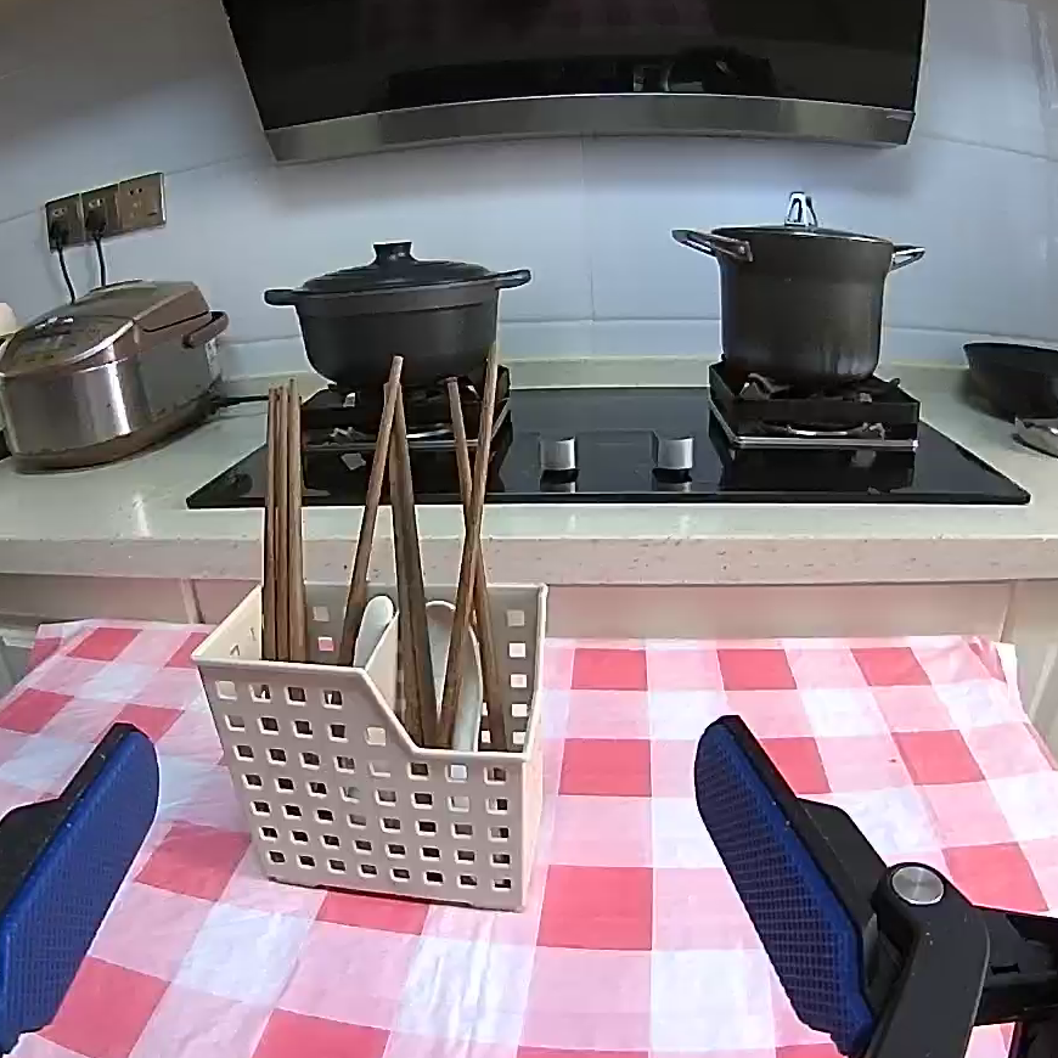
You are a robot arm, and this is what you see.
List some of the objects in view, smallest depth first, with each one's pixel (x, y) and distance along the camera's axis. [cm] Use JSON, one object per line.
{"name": "beige plastic utensil basket", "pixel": [330, 784], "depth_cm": 32.9}
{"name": "black cooking pot", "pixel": [802, 300], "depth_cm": 65.9}
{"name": "black gas stove", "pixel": [735, 438], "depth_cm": 71.8}
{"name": "black cooking pot", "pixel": [440, 316], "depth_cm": 75.1}

